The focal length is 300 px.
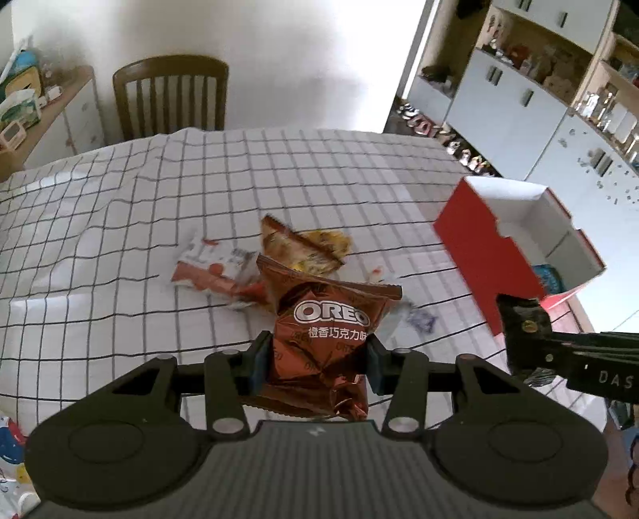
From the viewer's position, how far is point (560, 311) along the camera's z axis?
40.2 centimetres

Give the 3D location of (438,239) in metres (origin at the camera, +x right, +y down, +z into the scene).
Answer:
(0.192, -0.042, 0.441)

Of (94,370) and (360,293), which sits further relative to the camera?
(94,370)

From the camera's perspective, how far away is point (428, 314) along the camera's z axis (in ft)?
1.151

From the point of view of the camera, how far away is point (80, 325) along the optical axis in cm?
25.5

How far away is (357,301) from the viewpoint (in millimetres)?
141

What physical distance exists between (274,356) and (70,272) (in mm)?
336

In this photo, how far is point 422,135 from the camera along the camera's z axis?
2.388 m

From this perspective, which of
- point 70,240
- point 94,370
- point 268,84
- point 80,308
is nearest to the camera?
point 94,370

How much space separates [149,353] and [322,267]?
19.8 centimetres

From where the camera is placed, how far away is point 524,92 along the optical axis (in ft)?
4.791

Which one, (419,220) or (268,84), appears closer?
(419,220)

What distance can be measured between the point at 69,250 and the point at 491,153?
251.0 cm

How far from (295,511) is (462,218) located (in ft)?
1.385

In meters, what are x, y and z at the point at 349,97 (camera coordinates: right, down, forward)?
(0.146, -0.739, 1.157)

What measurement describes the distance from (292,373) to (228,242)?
27.2 cm

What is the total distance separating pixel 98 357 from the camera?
0.242 meters

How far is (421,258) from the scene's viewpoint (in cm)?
40.8

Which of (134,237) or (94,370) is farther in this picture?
(134,237)

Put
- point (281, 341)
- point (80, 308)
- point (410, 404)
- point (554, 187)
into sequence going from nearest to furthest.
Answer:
point (410, 404)
point (281, 341)
point (80, 308)
point (554, 187)

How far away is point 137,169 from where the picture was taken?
1.348ft

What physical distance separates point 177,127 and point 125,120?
0.718 ft

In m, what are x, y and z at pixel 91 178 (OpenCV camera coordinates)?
(-0.385, -0.151, 0.388)
